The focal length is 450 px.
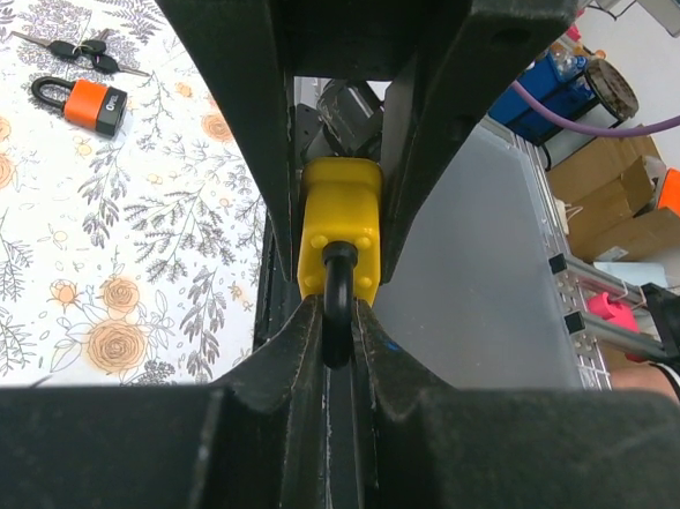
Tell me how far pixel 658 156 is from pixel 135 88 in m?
2.40

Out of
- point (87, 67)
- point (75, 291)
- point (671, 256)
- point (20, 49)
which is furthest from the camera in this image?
point (671, 256)

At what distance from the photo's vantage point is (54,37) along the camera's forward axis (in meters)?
0.43

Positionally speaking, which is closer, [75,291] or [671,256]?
[75,291]

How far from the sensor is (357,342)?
103 mm

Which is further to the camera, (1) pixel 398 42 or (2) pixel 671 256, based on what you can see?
(2) pixel 671 256

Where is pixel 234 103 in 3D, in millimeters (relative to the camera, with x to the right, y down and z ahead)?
(-26, -38, 113)

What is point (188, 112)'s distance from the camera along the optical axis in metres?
0.48

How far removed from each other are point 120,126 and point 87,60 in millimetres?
80

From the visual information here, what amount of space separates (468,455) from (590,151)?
8.266 feet

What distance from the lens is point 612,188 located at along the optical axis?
1973mm

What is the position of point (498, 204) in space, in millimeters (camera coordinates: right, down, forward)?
(266, -84, 760)

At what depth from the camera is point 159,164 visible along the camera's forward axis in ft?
1.41

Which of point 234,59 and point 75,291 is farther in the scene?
point 75,291

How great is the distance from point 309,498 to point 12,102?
43.2cm

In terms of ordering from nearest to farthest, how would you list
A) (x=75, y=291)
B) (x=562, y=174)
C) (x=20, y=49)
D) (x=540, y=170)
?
(x=75, y=291), (x=20, y=49), (x=540, y=170), (x=562, y=174)

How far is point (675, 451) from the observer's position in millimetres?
31

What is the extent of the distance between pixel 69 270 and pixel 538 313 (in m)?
0.61

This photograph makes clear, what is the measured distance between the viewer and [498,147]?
33.93 inches

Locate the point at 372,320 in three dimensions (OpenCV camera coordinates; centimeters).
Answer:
(0.8, 1.7, 11.9)

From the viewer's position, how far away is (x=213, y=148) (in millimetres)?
475

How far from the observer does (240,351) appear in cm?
39.0

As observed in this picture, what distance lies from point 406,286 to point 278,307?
179mm
